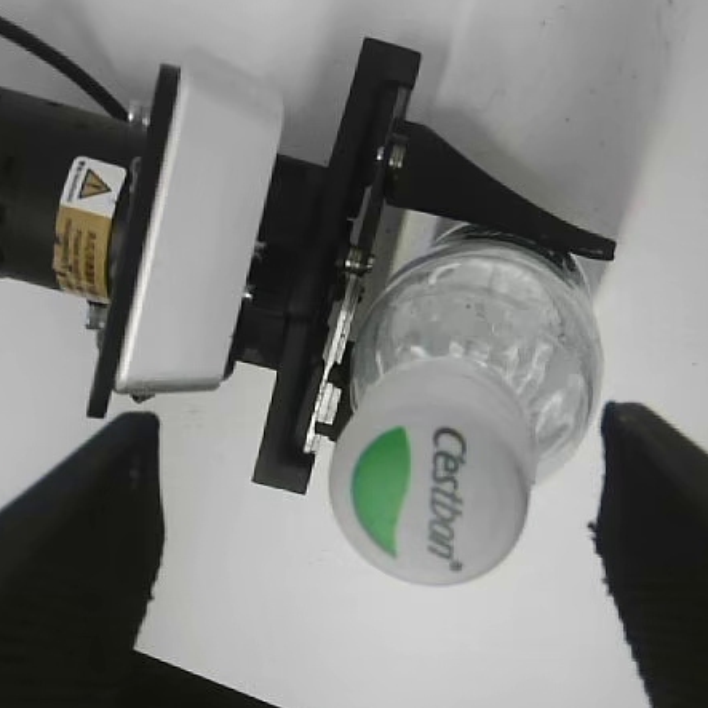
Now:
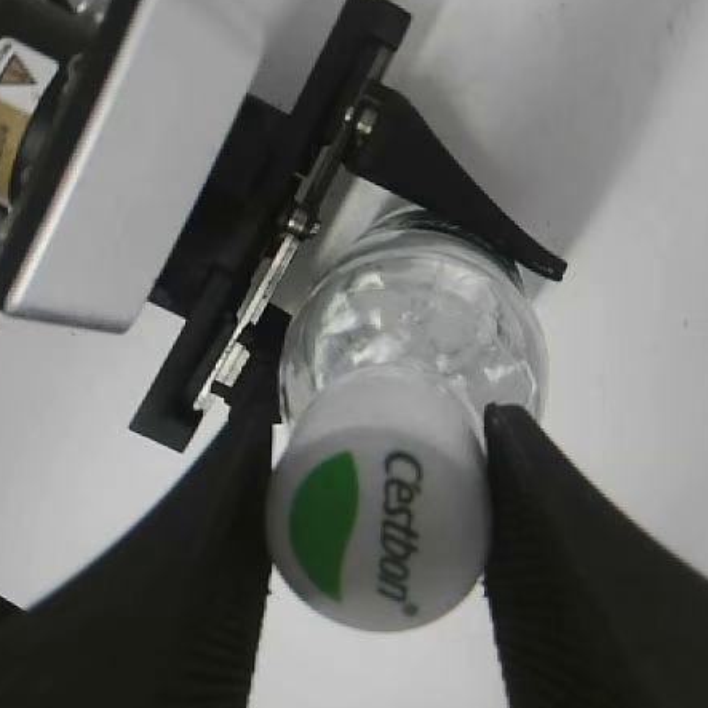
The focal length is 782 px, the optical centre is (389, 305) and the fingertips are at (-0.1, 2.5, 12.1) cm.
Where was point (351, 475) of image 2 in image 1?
[403, 449]
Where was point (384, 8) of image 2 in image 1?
[395, 53]
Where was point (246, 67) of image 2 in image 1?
[272, 134]
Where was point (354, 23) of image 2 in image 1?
[369, 73]
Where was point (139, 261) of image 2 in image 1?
[217, 321]
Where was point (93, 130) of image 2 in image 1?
[156, 217]
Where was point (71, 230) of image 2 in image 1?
[155, 306]
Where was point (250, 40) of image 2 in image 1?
[271, 111]
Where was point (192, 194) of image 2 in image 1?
[244, 252]
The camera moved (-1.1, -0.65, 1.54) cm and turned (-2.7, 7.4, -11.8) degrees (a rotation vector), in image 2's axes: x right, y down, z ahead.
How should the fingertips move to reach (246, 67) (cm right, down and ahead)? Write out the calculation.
Match in image 1: (272, 134)
Lens distortion: small
With the camera's turn undone = (272, 134) rotated by (2.7, -7.4, 11.8) degrees = (208, 58)
Parallax in x = 208 - 246 = -38 px
Pixels from centre = 208 - 389 = -181 px
Depth = (focal length * move right - pixels from centre * move ahead) / parallax = (782 * (-1.1) - (-181) * 1.54) / (-38) = (-860.2 - (-278.74)) / (-38) = -581.46 / (-38) = 15.3 cm
Right of the camera = (x - centre x) * depth / focal length = (246 - 389) * 15.3 / 782 = -2.8 cm
Down from the camera = (y - centre y) * depth / focal length = (67 - 305) * 15.3 / 782 = -4.7 cm
Offset = (right, down, depth) - fingertips = (-2.8, -4.7, 15.3) - (-0.1, 2.5, 12.1) = (-2.7, -7.2, 3.2) cm
Between the fingers? no
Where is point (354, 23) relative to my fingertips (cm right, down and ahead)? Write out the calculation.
Match in image 1: (369, 73)
Lens distortion: small
With the camera's turn undone = (369, 73) rotated by (2.7, -7.4, 11.8) degrees = (320, 21)
Parallax in x = 320 - 354 = -34 px
Pixels from centre = 320 - 389 = -69 px
Depth = (focal length * move right - pixels from centre * move ahead) / parallax = (782 * (-1.1) - (-69) * 1.54) / (-34) = (-860.2 - (-106.26)) / (-34) = -753.94 / (-34) = 22.2 cm
Right of the camera = (x - centre x) * depth / focal length = (354 - 389) * 22.2 / 782 = -1.0 cm
Down from the camera = (y - centre y) * depth / focal length = (23 - 305) * 22.2 / 782 = -8.0 cm
Offset = (right, down, depth) - fingertips = (-1.0, -8.0, 22.2) - (-0.1, 2.5, 12.1) = (-0.9, -10.5, 10.1) cm
Between the fingers? no
